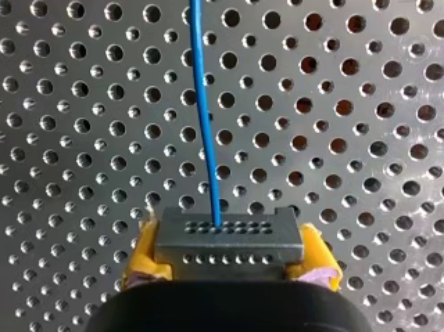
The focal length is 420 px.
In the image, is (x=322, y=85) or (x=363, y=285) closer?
(x=322, y=85)

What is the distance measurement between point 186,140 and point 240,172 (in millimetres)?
35

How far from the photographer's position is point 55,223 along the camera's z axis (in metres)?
0.257

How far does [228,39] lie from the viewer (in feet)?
0.696

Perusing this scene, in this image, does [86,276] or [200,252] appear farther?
[86,276]

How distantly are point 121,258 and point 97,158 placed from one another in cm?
6.6

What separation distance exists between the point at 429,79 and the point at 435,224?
7.9 centimetres

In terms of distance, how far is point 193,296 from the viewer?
7.9 centimetres

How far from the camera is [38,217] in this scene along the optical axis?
25.5 centimetres

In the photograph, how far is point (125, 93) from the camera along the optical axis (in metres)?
0.226

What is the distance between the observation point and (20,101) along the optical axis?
0.771ft

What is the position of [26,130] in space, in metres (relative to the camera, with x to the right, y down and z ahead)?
(-0.111, -0.020, 0.239)

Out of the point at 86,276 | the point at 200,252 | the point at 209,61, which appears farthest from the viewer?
the point at 86,276

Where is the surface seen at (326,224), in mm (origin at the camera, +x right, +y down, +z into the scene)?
(59, 33, 233)

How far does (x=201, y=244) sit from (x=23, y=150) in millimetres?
172

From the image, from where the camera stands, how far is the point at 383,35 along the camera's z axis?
20.3 cm

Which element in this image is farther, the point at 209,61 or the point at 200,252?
the point at 209,61

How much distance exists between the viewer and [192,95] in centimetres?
22.7

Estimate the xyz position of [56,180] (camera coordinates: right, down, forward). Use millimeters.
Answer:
(-97, 9, 246)

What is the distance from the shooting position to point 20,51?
0.744 feet

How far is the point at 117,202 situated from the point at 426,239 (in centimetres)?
17.6

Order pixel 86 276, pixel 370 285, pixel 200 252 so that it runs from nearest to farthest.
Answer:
pixel 200 252
pixel 370 285
pixel 86 276
